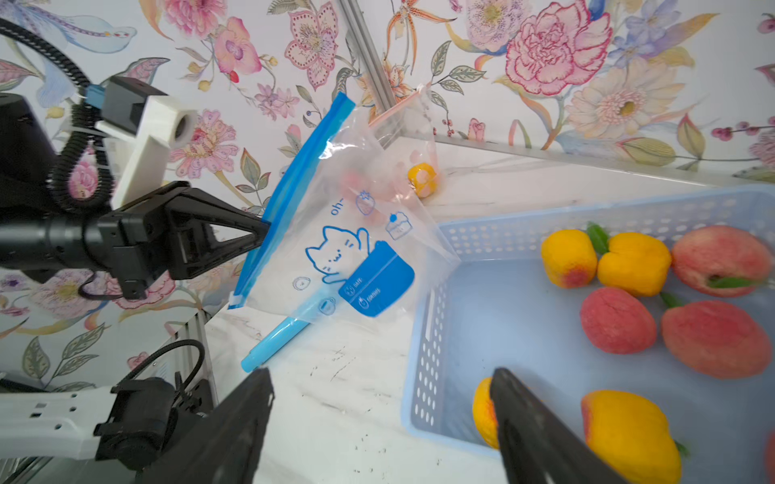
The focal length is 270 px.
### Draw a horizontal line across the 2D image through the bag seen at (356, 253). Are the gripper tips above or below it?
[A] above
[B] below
B

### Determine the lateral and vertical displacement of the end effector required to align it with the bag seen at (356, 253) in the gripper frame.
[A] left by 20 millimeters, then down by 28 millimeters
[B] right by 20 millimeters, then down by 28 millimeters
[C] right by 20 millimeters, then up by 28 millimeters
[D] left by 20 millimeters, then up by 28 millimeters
A

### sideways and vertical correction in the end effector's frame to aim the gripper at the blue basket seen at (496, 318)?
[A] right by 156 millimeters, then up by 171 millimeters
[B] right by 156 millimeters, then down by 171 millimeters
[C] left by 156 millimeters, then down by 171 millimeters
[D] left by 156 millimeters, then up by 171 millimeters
B

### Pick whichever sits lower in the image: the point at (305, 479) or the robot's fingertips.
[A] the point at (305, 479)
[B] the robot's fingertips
A

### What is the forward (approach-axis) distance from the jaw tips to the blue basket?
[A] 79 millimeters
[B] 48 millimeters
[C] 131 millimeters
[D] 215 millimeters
D

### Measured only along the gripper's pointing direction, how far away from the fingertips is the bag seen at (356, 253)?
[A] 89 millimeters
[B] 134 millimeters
B

